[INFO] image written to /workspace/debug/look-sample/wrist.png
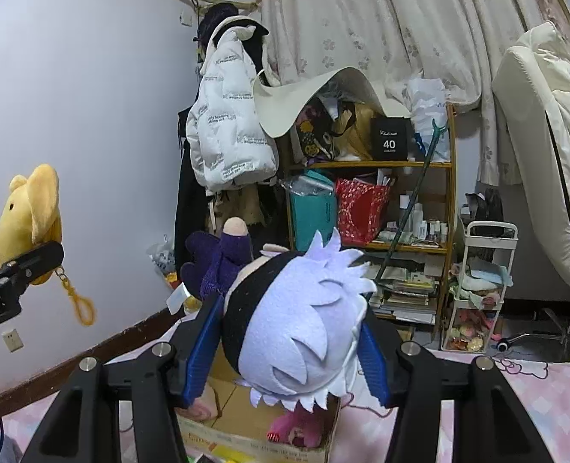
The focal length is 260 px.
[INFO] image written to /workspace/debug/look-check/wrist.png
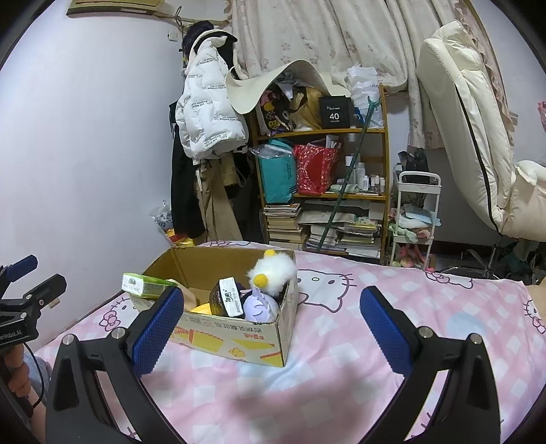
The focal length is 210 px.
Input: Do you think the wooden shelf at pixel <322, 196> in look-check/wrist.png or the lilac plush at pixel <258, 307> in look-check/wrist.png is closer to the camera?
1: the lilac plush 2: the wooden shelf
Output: 1
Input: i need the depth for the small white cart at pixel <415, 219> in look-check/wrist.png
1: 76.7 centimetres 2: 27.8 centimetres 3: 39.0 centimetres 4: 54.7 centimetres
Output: 1
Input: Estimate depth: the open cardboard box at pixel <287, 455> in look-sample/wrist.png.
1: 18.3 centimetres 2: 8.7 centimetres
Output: 1
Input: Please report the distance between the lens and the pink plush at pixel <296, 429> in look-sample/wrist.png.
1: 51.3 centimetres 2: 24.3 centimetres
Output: 2
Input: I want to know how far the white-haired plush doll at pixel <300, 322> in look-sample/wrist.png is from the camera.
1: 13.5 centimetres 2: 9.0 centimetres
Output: 2
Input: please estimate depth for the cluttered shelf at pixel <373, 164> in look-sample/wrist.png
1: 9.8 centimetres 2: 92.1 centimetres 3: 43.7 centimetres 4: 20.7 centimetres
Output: 2
